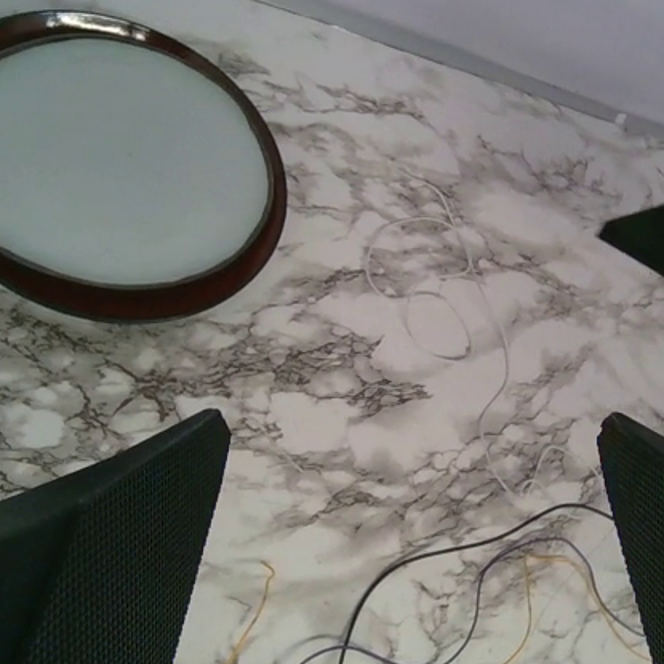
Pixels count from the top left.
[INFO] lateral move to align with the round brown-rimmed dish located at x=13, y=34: left 0.23 m
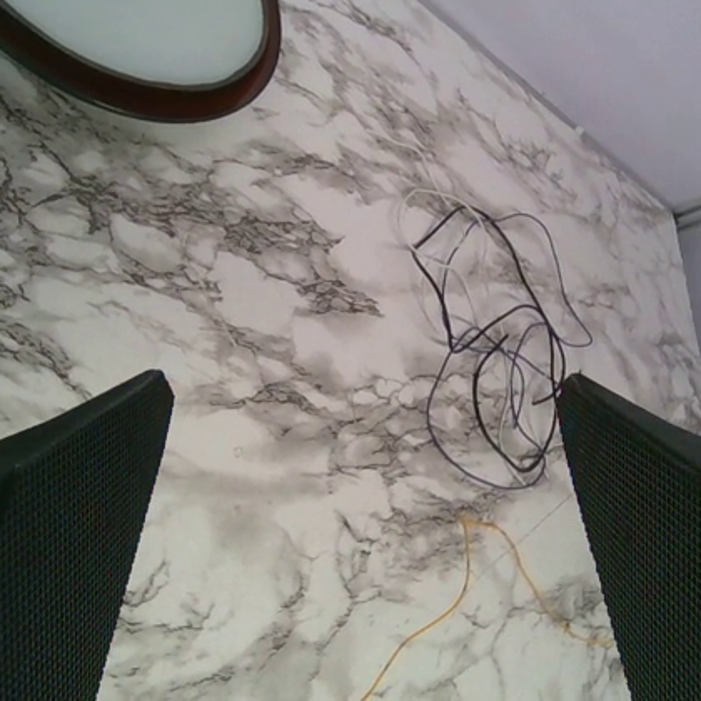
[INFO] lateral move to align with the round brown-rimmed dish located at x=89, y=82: left 0.13 m
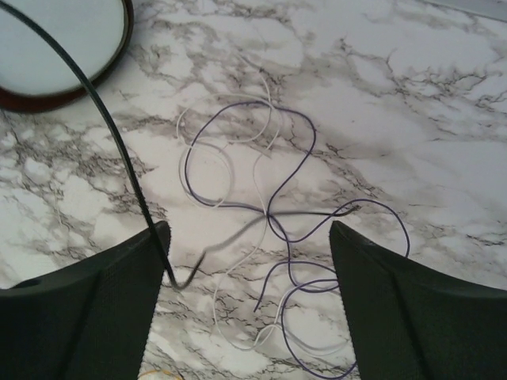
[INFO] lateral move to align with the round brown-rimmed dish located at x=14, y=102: left 0.26 m
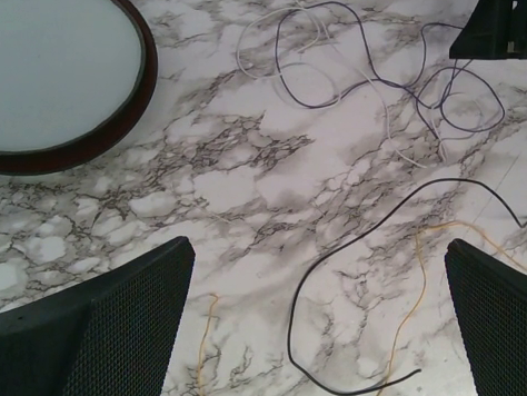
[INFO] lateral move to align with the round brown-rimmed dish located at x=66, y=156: left 0.21 m
